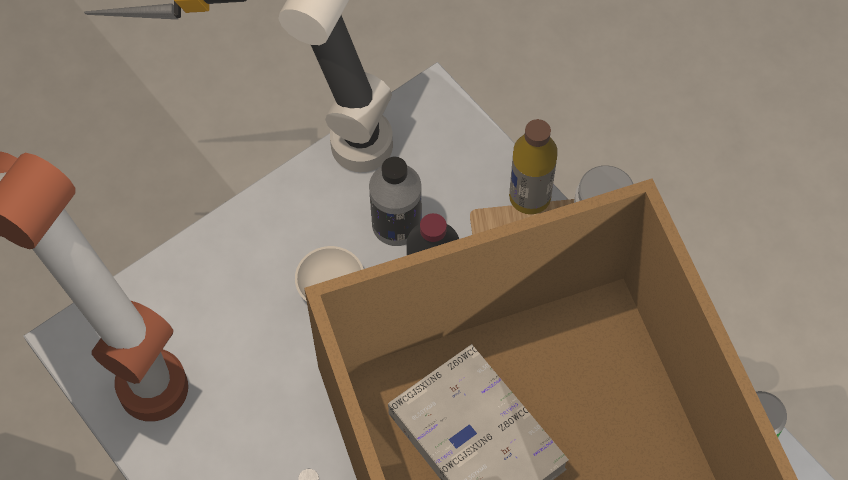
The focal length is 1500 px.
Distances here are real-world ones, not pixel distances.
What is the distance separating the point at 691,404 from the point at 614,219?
23.5 cm

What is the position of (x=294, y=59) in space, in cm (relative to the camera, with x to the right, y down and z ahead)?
(-26.1, -36.4, 302.8)

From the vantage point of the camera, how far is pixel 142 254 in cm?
282.8

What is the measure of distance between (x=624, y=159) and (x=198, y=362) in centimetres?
133.8

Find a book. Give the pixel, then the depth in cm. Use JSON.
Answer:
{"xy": [474, 425], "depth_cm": 171.1}

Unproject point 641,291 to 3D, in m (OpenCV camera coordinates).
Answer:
(0.257, 0.061, 1.775)

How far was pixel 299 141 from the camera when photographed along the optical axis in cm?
293.9

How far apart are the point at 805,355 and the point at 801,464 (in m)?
1.031

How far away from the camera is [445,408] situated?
5.644 ft

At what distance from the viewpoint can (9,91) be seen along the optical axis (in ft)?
9.830

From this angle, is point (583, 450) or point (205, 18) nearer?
point (583, 450)

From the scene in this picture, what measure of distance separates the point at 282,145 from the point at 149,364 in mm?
1338

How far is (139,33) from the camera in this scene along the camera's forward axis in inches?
120.43

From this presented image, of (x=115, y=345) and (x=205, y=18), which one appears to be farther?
(x=205, y=18)

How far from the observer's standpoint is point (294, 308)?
5.982ft

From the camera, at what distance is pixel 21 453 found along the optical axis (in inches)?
104.27

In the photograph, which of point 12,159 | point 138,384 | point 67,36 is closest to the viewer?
point 12,159

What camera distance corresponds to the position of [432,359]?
5.860ft
